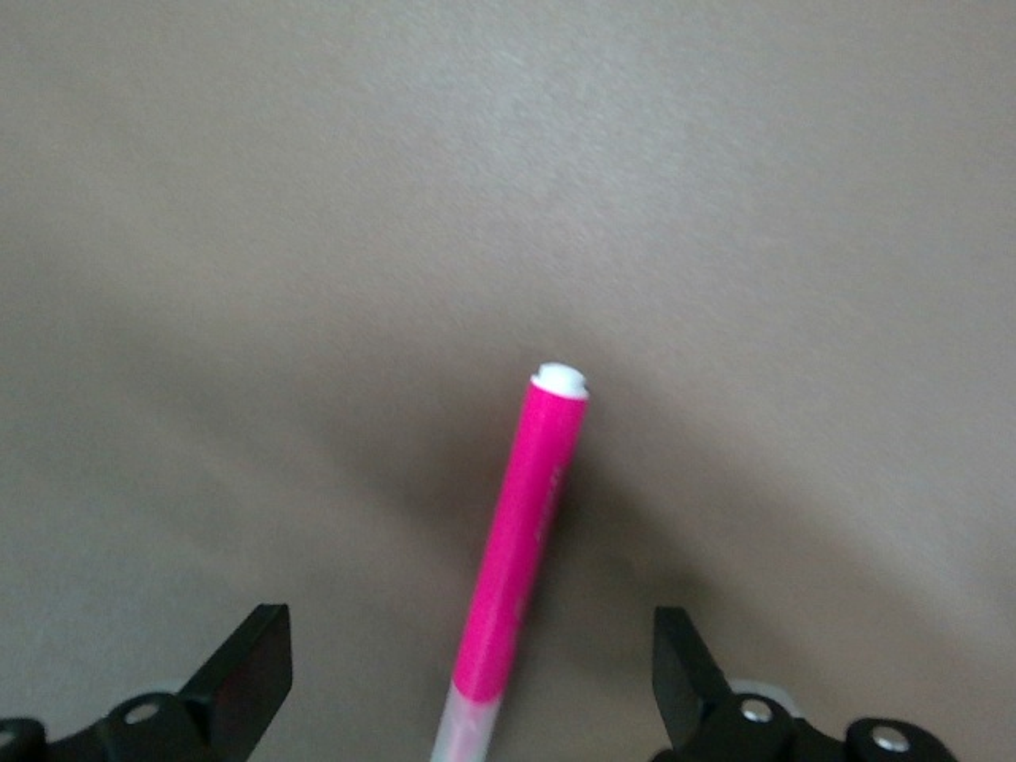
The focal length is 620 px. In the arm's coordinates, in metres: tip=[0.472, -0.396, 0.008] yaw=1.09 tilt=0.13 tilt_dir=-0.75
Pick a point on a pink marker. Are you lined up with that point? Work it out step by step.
Pink marker: pixel (524, 558)
Spot straight below the gripper: (476, 608)
Gap right in the picture ≈ 0.013 m
Gap up in the picture ≈ 0.016 m
Picture right, in the arm's axes = (cos(yaw), sin(yaw)) = (cos(1.09), sin(1.09)) = (0.462, 0.887)
Picture up, in the arm's axes = (-sin(yaw), cos(yaw)) = (-0.887, 0.462)
Move = gap right · picture right + gap up · picture up = 0.013 · (0.462, 0.887) + 0.016 · (-0.887, 0.462) = (-0.008, 0.019) m
Goal = tip + move = (0.472, -0.396) + (-0.008, 0.019) = (0.464, -0.377) m
Length of the move = √((-0.008)² + 0.019²) = 0.021 m
Lined up (within 0.02 m)? 0.021 ≥ 0.02, so no
